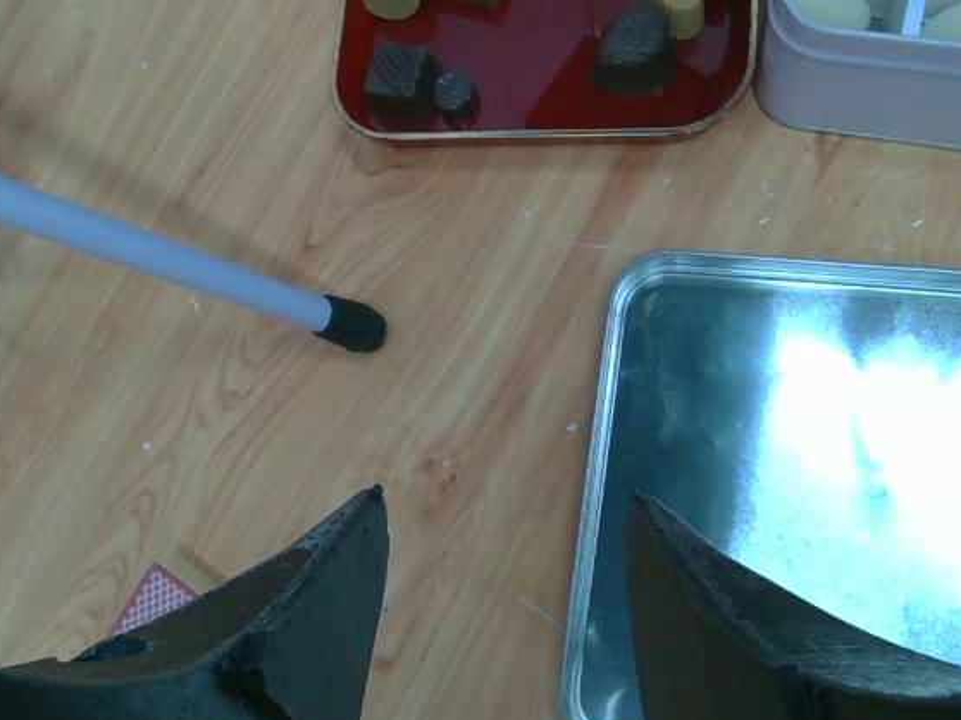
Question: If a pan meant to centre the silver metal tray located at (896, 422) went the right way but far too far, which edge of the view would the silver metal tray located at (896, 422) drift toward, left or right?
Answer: left

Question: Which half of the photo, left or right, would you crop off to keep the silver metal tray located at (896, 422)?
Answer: left

